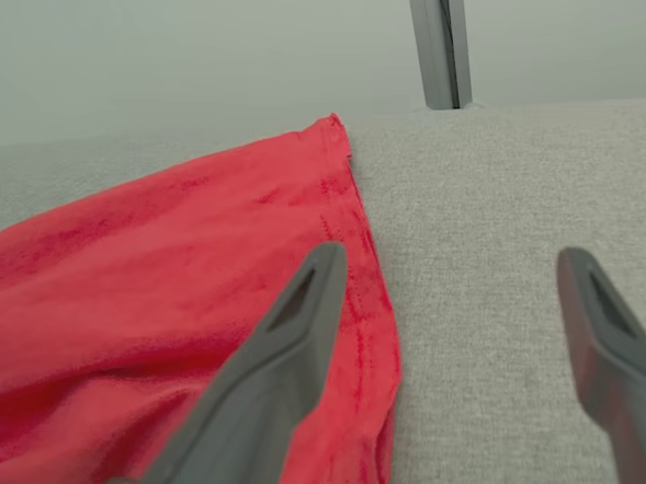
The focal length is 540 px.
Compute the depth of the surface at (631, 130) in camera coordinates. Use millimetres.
309 mm
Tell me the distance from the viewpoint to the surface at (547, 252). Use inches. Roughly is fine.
9 in
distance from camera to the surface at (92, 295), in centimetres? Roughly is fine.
24 cm
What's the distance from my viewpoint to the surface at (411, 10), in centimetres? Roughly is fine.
63 cm
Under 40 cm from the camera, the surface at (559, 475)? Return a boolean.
True
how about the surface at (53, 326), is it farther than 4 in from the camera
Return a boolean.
True
